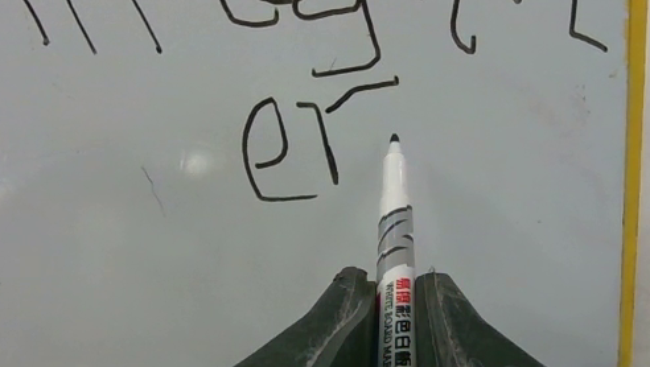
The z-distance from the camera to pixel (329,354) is 8.5 centimetres.
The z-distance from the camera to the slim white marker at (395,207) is 15.8 centimetres.
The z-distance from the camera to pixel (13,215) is 25.2 centimetres.
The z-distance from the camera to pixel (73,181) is 24.2 centimetres.
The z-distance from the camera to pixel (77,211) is 24.8 centimetres.
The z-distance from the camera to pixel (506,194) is 21.7 centimetres.
